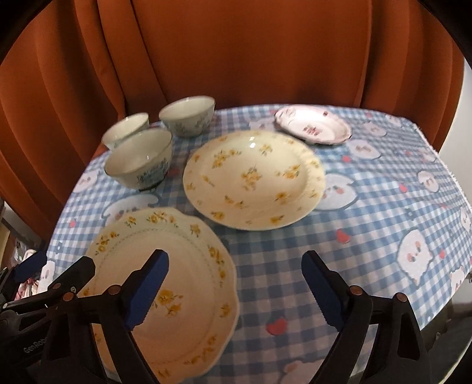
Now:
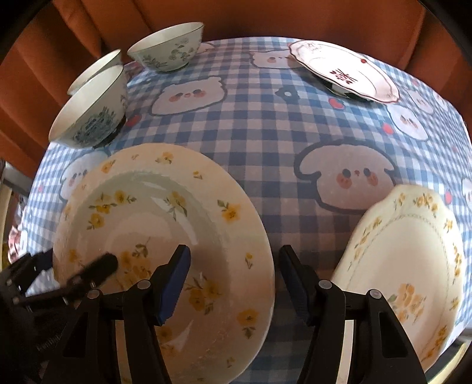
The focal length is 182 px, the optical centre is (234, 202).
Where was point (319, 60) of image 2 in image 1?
[294, 122]
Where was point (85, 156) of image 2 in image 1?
[130, 198]
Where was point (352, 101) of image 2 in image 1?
[320, 146]
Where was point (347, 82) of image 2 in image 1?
[315, 134]
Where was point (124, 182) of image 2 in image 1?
[193, 206]
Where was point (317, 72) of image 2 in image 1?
[293, 132]
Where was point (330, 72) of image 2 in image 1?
[303, 130]
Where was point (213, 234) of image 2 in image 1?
[261, 223]
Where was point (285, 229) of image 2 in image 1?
[294, 225]
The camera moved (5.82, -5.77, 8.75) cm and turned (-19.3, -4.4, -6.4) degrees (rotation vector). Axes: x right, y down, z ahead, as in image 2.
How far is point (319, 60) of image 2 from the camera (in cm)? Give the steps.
In image 1: (294, 122)
Lens distortion: too large to triangulate
Depth by eye ≈ 20.1 cm
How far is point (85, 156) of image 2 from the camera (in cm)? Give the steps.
In image 1: (130, 198)
Lens distortion: too large to triangulate
Depth by eye ≈ 19.0 cm
